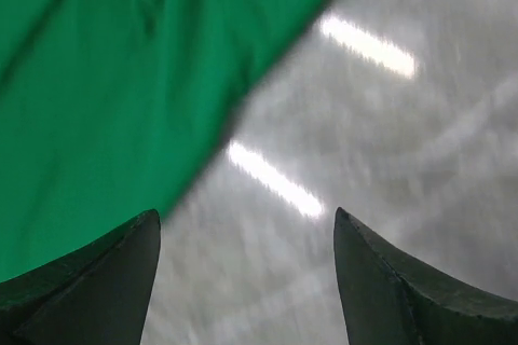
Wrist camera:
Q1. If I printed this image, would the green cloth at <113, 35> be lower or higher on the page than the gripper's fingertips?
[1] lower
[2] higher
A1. 2

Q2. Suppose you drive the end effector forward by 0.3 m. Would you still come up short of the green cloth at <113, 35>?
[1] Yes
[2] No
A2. 2

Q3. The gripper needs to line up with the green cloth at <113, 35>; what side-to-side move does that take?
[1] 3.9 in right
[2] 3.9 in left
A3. 2

